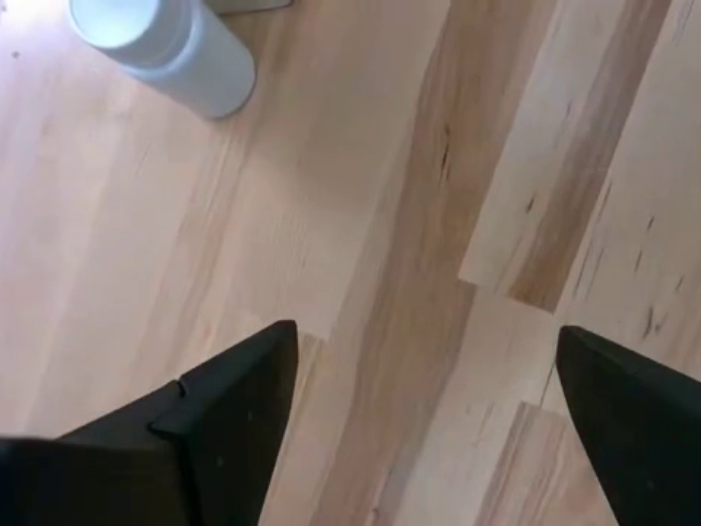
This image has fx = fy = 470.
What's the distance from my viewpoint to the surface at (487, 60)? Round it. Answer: 8 in
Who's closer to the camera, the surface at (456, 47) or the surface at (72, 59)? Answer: the surface at (456, 47)
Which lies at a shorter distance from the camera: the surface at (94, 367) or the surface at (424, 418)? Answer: the surface at (424, 418)
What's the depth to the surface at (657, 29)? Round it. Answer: 7 in
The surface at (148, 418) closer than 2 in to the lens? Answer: no
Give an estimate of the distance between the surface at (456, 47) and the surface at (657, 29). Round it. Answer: 3 in
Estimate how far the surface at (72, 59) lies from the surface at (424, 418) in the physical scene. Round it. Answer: 10 in
